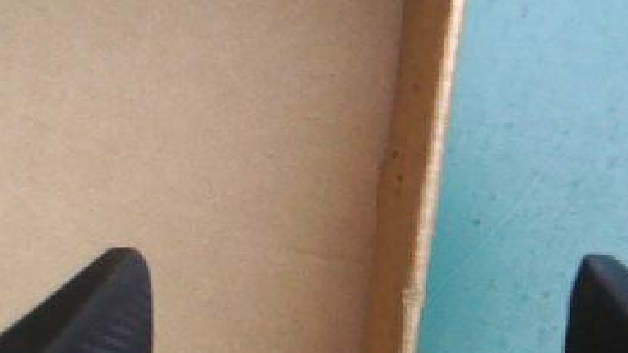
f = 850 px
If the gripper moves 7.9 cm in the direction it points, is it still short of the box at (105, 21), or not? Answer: Yes
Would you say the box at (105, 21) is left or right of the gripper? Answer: Left
